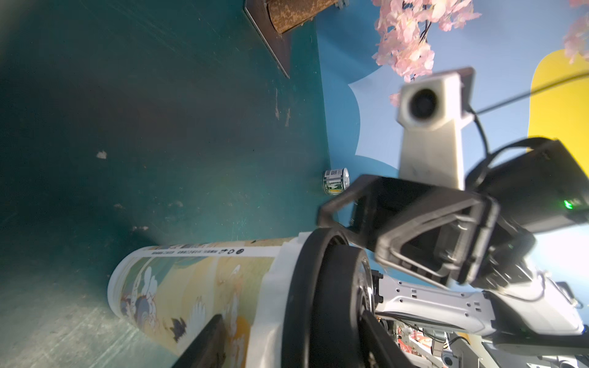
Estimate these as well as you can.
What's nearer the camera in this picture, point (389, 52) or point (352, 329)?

point (352, 329)

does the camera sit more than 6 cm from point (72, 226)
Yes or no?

yes

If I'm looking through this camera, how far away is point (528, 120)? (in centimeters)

roughly 45.9 cm

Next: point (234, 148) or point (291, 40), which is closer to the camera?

point (234, 148)

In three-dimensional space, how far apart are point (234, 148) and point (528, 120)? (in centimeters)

roughly 63.8 cm

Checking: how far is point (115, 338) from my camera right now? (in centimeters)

roughly 15.5 cm

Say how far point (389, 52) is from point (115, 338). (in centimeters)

roughly 61.2 cm

